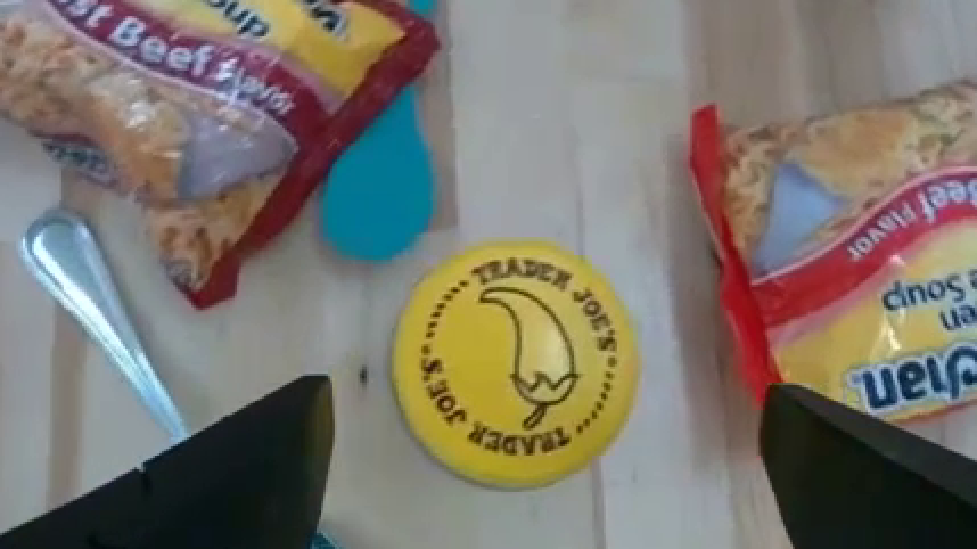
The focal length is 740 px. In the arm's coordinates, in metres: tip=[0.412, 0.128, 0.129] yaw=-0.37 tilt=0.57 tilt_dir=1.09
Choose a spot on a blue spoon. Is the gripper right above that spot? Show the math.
Blue spoon: at (388, 133)
Going straight down, the gripper lands at: (528, 417)
Offset right in the image ≈ -0.035 m
Offset up in the image ≈ 0.098 m
Image right, in the arm's axes = (cos(yaw), sin(yaw)) = (cos(-0.37), sin(-0.37)) = (0.932, -0.362)
Image up, in the arm's axes = (-sin(yaw), cos(yaw)) = (0.362, 0.932)
Move = offset right × image right + offset up × image up = -0.035 × (0.932, -0.362) + 0.098 × (0.362, 0.932) = (0.003, 0.104) m
Target = tip + move = (0.412, 0.128) + (0.003, 0.104) = (0.415, 0.232) m
Length of the move = √(0.003² + 0.104²) = 0.104 m
Lined up (within 0.02 m)? 0.104 ≥ 0.02, so no
